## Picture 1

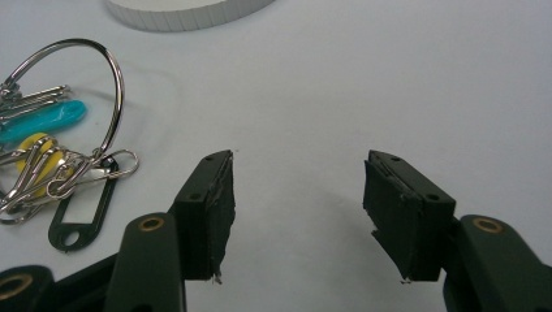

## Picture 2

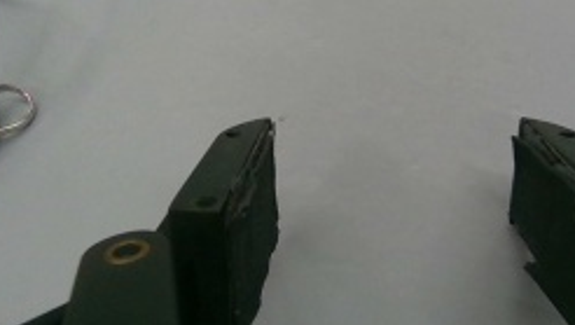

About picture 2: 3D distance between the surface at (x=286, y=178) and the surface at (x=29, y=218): 63 mm
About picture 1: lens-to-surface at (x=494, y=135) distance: 134 mm
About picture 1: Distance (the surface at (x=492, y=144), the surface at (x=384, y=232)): 89 mm
